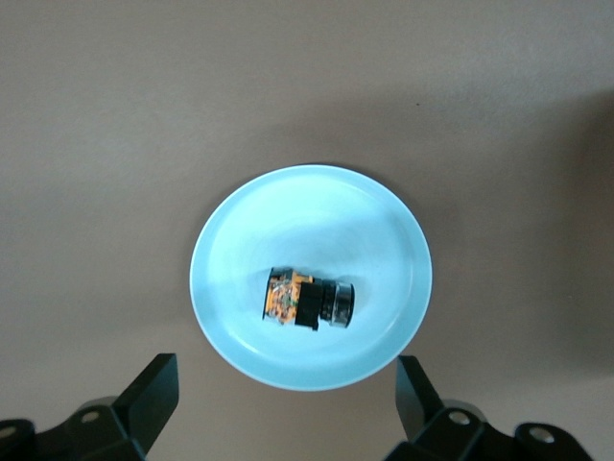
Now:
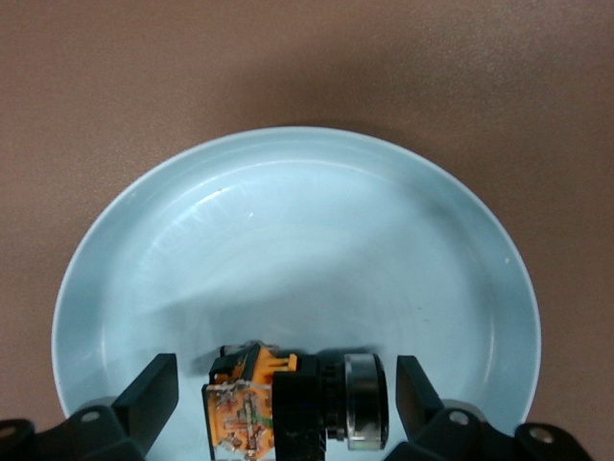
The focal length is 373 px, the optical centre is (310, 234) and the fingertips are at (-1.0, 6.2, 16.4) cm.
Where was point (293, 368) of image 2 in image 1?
[311, 281]
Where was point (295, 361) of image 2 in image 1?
[312, 279]
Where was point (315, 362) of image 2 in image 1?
[321, 282]
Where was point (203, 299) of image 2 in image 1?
[267, 241]
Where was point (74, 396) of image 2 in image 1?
[195, 282]
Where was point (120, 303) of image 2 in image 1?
[226, 239]
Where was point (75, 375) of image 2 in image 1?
[198, 272]
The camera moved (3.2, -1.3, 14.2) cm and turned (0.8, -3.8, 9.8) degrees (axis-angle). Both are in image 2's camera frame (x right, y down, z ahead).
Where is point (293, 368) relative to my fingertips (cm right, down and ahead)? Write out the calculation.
In image 1: (311, 281)
Lens distortion: small
Corrected for the turn = (311, 281) rotated by (-0.8, 3.8, -9.8) degrees = (344, 283)
Parallax in y = 283 - 368 = -85 px
Pixels from centre = 283 - 234 = 49 px
Depth = (focal length * move down - pixels from centre * move ahead) / parallax = (373 * (-1.3) - 49 * 14.2) / (-85) = (-484.9 - 695.8) / (-85) = -1180.7 / (-85) = 13.9 cm
Right of the camera = (x - centre x) * depth / focal length = (293 - 310) * 13.9 / 373 = -0.6 cm
Down from the camera = (y - centre y) * depth / focal length = (368 - 234) * 13.9 / 373 = 5.0 cm
From the fingertips = (right, down, depth) - fingertips = (-0.6, 5.0, 13.9) - (-1.0, 6.2, 16.4) = (0.4, -1.2, -2.5) cm
Between the fingers? maybe
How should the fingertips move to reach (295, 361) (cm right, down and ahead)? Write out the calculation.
In image 1: (312, 279)
Lens distortion: small
Corrected for the turn = (312, 279) rotated by (-0.8, 3.8, -9.8) degrees = (345, 281)
Parallax in y = 281 - 361 = -80 px
Pixels from centre = 281 - 234 = 47 px
Depth = (focal length * move down - pixels from centre * move ahead) / parallax = (373 * (-1.3) - 47 * 14.2) / (-80) = (-484.9 - 667.4) / (-80) = -1152.3 / (-80) = 14.4 cm
Right of the camera = (x - centre x) * depth / focal length = (295 - 310) * 14.4 / 373 = -0.6 cm
Down from the camera = (y - centre y) * depth / focal length = (361 - 234) * 14.4 / 373 = 4.9 cm
From the fingertips = (right, down, depth) - fingertips = (-0.6, 4.9, 14.4) - (-1.0, 6.2, 16.4) = (0.4, -1.3, -2.0) cm
Between the fingers? maybe
